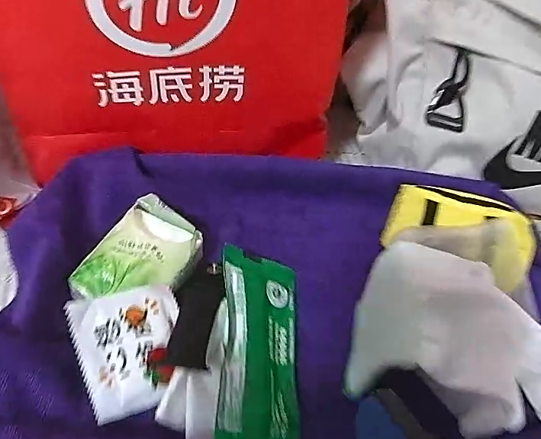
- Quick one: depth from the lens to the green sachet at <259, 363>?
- The z-distance from the camera to the green sachet at <259, 363> is 24.6 cm.
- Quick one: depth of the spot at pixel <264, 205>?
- The z-distance from the camera to the spot at pixel <264, 205> is 33.9 cm.
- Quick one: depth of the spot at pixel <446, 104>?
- The z-distance from the camera to the spot at pixel <446, 104> is 33.4 cm.
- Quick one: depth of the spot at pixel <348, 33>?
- The z-distance from the camera to the spot at pixel <348, 33> is 37.9 cm.
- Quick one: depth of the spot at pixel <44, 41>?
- The z-distance from the camera to the spot at pixel <44, 41> is 24.5 cm.
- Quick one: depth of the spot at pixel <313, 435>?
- The z-distance from the camera to the spot at pixel <313, 435> is 23.7 cm.
